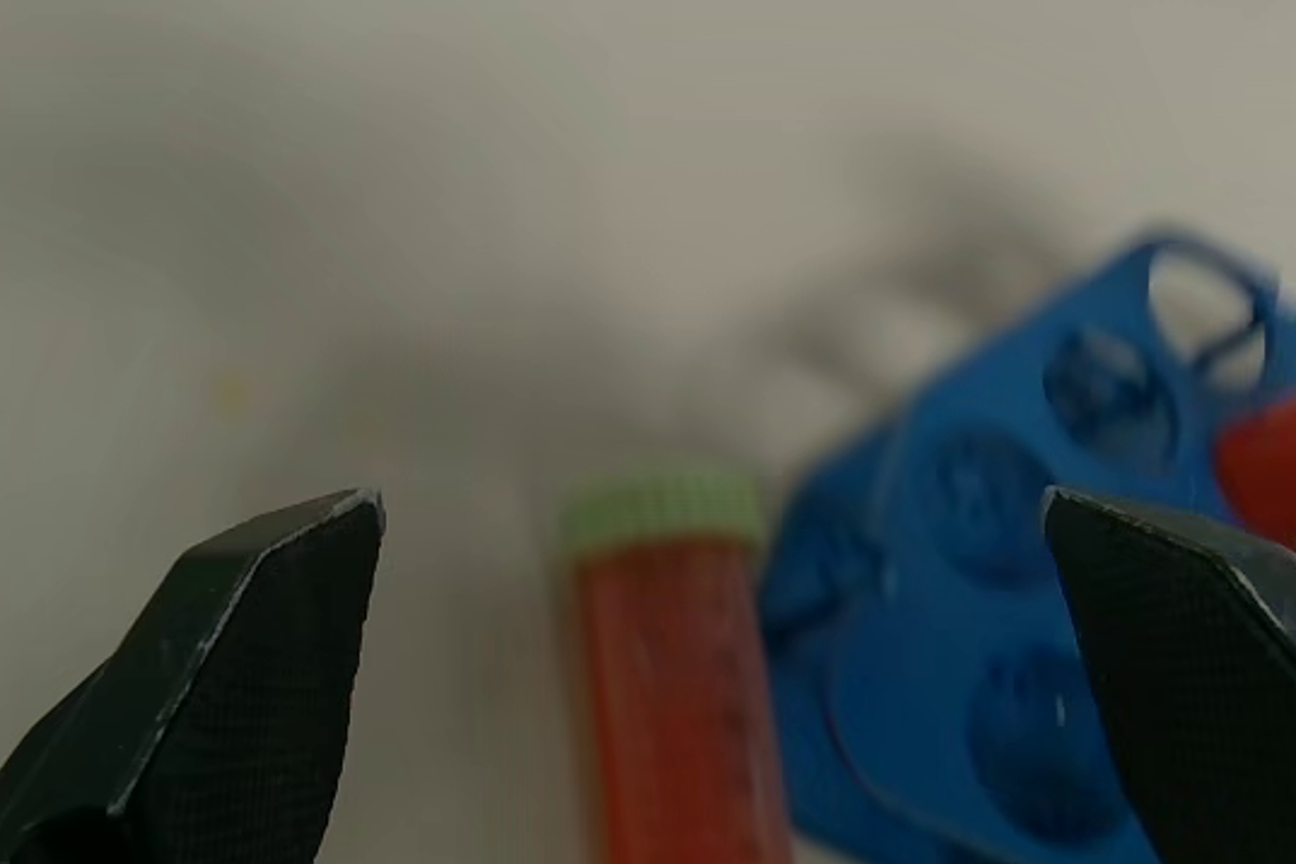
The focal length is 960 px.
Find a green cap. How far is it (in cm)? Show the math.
Position in the image: (701, 498)
Endpoints: (563, 518), (757, 502)
Size in pixels = √((757 − 563)² + (518 − 502)²) = 195 px
Real size ≈ 3.2 cm
Distance = focal length × real size ÷ size in pixels = 960 × 3.2 ÷ 195 = 15.8 cm
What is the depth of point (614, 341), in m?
0.19
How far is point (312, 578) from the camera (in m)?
0.08
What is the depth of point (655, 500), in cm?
14.9
